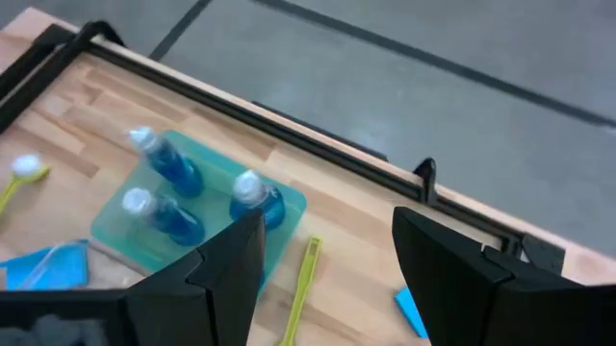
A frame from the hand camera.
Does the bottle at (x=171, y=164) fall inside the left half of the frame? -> yes
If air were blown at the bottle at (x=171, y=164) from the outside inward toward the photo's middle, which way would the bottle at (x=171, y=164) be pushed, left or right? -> right
